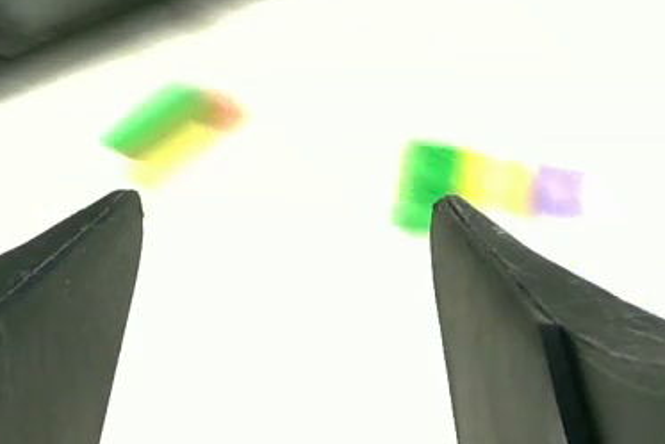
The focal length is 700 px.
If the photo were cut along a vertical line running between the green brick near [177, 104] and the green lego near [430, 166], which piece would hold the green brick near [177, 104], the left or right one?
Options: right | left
left
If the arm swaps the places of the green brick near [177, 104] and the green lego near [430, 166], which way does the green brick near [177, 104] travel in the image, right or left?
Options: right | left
right
